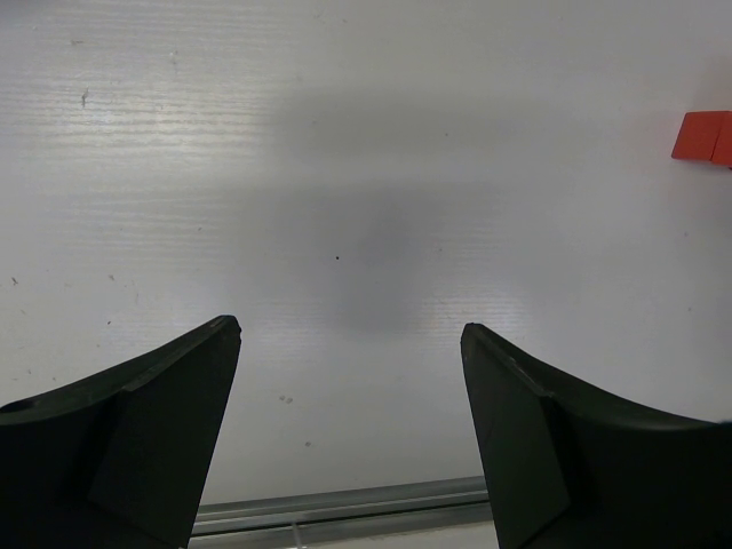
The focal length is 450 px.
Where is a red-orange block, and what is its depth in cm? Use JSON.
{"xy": [700, 130], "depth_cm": 28.2}
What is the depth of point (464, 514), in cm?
36.5
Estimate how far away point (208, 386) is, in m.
0.12
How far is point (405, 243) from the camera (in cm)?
28.4
